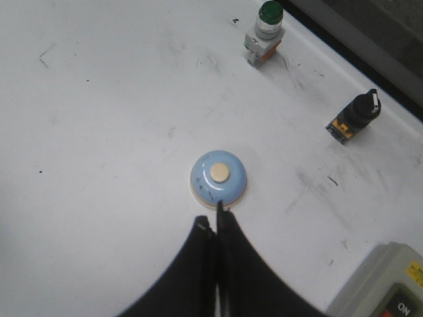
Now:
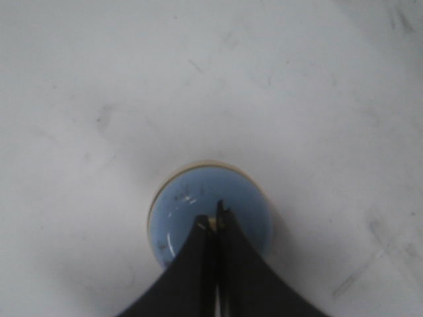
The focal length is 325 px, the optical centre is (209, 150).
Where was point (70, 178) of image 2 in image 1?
[153, 160]
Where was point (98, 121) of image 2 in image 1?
[165, 135]
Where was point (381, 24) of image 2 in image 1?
[288, 86]
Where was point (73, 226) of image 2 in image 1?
[155, 182]
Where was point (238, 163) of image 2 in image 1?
[230, 150]
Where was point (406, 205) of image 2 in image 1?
[315, 165]
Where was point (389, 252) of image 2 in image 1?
[311, 188]
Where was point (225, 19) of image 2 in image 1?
[218, 90]
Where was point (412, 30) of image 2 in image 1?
[303, 88]
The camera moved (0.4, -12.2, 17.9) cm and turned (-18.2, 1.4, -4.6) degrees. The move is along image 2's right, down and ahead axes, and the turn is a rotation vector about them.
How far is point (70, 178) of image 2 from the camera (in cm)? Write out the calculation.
In image 1: (153, 160)
Lens distortion: small
Corrected for the turn = (153, 160) rotated by (18.2, -1.4, 4.6) degrees = (146, 49)
Shift in y = 49 − 178 = -129 px
Pixels from centre = 49 − 150 = -101 px
Depth = (focal length × move down − pixels from centre × move ahead) / shift = (325 × (-12.2) − (-101) × 17.9) / (-129) = (-3965 − (-1807.9)) / (-129) = -2157.1 / (-129) = 16.7 cm
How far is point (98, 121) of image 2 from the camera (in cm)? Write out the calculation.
In image 1: (165, 135)
Lens distortion: small
Corrected for the turn = (165, 135) rotated by (18.2, -1.4, 4.6) degrees = (159, 22)
Shift in y = 22 − 121 = -99 px
Pixels from centre = 22 − 150 = -128 px
Depth = (focal length × move down − pixels from centre × move ahead) / shift = (325 × (-12.2) − (-128) × 17.9) / (-99) = (-3965 − (-2291.2)) / (-99) = -1673.8 / (-99) = 16.9 cm
